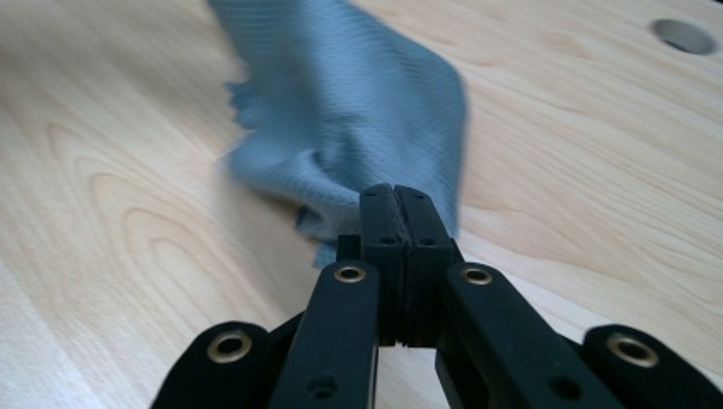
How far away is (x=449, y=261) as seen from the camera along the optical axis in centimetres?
7.9

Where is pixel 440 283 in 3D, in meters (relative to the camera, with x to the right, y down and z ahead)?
(0.016, 0.016, 0.076)

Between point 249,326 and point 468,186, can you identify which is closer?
point 249,326

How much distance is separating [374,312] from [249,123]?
162 mm

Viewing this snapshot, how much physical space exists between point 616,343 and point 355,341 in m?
0.041

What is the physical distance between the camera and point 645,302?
0.161m

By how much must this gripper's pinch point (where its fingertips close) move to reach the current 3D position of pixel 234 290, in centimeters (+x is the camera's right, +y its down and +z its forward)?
(-6.0, 2.9, 3.8)

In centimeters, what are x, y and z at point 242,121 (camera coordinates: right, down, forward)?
(-6.4, -4.5, 20.0)

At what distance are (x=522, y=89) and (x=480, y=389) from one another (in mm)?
219

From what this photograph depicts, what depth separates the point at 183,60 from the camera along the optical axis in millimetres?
229

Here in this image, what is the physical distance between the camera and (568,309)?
157mm

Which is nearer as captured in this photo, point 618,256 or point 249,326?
point 249,326

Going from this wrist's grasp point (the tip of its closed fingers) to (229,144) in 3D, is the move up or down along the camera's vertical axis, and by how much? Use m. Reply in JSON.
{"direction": "up", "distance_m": 0.038}

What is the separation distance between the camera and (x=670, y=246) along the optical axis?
17.9 cm

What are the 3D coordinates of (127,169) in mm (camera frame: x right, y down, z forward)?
(-114, -17, 180)

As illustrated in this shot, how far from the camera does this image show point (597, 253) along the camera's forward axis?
0.569 ft

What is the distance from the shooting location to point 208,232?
16.4cm

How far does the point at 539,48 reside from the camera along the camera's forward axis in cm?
26.6

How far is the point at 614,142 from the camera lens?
217 mm

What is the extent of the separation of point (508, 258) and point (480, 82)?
0.411ft

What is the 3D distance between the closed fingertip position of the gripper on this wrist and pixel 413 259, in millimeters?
35

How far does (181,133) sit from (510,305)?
0.613 feet

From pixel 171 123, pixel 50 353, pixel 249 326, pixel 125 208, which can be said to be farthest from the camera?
pixel 171 123

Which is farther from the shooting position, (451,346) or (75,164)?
(75,164)

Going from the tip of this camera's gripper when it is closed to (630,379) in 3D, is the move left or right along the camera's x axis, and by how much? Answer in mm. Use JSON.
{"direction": "right", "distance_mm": 29}

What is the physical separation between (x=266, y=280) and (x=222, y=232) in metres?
0.031

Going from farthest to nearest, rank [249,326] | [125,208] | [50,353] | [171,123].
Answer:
1. [171,123]
2. [125,208]
3. [50,353]
4. [249,326]
